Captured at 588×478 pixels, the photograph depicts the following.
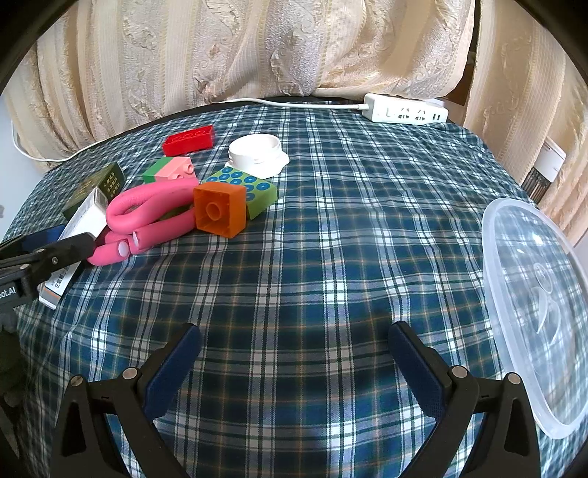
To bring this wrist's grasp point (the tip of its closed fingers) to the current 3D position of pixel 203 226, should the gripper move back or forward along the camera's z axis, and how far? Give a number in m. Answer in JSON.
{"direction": "forward", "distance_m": 0.020}

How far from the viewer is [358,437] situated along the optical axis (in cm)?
8.1

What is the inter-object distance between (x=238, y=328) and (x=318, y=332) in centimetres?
4.3

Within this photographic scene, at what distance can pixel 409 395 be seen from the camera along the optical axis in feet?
0.30

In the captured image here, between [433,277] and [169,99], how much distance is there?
53.6 cm

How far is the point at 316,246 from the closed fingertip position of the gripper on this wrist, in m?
0.05

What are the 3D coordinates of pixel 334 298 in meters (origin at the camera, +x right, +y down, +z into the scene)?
(0.022, 0.022, 0.127)

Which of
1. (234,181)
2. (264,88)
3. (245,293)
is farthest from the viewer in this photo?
(264,88)

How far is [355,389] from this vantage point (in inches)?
3.78

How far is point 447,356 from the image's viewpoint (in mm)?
101

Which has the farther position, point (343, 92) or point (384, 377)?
point (343, 92)

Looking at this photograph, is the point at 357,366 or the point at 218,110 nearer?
the point at 357,366

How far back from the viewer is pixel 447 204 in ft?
0.57

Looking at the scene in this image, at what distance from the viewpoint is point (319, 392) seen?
0.316ft

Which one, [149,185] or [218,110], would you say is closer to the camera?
[149,185]

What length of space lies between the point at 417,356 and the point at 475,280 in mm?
103

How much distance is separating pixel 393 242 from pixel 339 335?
0.256 ft

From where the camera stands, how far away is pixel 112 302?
11.8 cm

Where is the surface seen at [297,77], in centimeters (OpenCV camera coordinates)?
(0.4, -30.6, 29.1)

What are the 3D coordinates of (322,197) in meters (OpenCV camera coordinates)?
(0.021, -0.049, 0.177)

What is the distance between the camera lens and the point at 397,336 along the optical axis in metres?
0.10

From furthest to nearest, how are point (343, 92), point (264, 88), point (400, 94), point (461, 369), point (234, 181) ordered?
point (264, 88) > point (343, 92) > point (400, 94) > point (234, 181) > point (461, 369)

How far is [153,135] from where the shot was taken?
11.79 inches

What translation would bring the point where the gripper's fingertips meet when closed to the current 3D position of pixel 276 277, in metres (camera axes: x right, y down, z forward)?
(-0.013, -0.026, 0.006)

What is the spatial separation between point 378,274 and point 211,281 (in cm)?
10.3

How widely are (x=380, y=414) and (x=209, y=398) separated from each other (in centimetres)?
8.6

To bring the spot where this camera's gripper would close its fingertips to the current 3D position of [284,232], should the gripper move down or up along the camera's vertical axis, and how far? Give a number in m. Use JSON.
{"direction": "up", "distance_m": 0.055}
